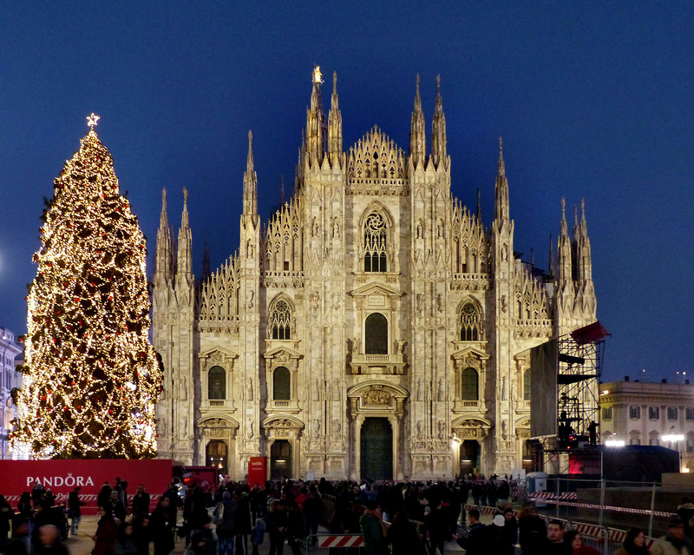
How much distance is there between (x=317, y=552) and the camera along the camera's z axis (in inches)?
984

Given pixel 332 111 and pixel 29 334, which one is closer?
pixel 29 334

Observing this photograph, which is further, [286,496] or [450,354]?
[450,354]

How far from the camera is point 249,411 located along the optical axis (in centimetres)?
5506

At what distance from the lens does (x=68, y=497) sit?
2842cm

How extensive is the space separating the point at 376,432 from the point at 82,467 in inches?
1105

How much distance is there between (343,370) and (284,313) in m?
4.19

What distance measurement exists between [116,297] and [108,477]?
19.2ft

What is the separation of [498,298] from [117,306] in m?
26.8

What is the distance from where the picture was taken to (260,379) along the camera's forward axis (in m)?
55.8

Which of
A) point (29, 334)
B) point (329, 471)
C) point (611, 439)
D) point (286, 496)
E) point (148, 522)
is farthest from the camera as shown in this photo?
point (611, 439)

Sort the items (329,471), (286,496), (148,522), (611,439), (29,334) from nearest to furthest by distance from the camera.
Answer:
1. (148,522)
2. (286,496)
3. (29,334)
4. (329,471)
5. (611,439)

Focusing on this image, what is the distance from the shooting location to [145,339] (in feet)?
114

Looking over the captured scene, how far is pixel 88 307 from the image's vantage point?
3341cm

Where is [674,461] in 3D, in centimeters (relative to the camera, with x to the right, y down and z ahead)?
(1246, 700, 4225)

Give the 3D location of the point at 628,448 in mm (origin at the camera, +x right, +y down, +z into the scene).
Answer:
(10607, 6439, 41844)

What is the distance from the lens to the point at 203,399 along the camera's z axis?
5550 centimetres

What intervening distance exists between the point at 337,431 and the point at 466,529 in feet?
86.4

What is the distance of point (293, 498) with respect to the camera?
25266mm

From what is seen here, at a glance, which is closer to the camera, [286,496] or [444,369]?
[286,496]

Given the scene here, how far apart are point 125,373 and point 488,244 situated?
91.8 ft

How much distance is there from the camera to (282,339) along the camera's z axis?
184 ft

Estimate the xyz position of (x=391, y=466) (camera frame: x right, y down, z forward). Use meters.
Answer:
(2.27, 9.61, 56.44)
